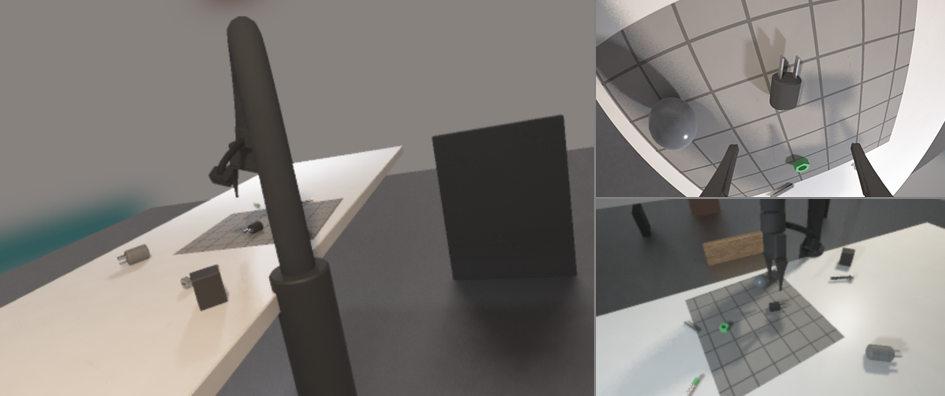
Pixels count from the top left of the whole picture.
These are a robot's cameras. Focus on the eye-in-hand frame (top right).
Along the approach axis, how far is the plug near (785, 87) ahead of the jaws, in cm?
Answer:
About 5.2 cm.
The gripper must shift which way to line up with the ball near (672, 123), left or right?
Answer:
Confirmed: left.
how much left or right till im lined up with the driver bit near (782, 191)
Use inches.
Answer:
It comes to 0.9 in left.
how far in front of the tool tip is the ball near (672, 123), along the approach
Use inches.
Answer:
0.4 in from the fingertips.
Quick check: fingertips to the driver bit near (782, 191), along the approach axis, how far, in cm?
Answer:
8.2 cm forward.
